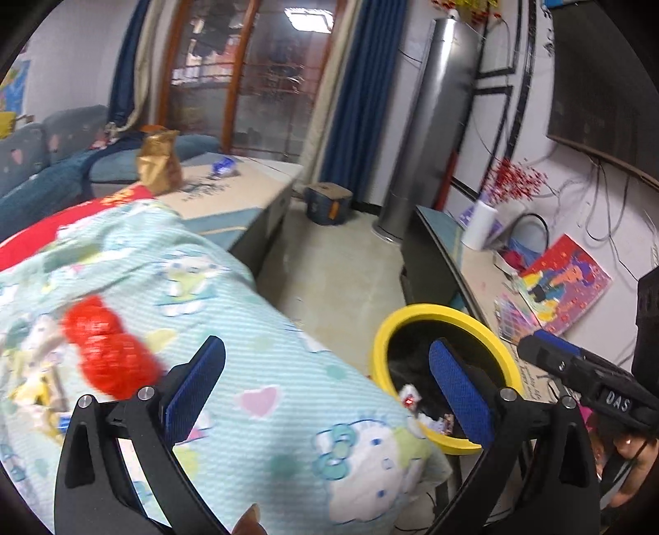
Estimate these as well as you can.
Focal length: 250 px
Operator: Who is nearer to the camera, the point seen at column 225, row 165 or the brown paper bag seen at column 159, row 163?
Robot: the brown paper bag
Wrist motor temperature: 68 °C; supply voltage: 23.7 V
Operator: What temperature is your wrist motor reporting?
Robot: 68 °C
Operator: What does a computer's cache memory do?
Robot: It keeps frequently used data close to the processor so it can be reached faster.
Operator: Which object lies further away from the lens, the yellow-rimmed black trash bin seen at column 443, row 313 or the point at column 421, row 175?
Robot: the point at column 421, row 175
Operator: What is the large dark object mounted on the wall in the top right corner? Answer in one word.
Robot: Television
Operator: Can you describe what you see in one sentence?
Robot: A gripper with two blue-padded fingers is held over a pale blue cartoon-print cover in a living space with a yellow-rimmed bin, a sofa, blue curtains and a wall-mounted screen.
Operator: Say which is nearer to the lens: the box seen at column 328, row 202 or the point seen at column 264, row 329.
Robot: the point seen at column 264, row 329
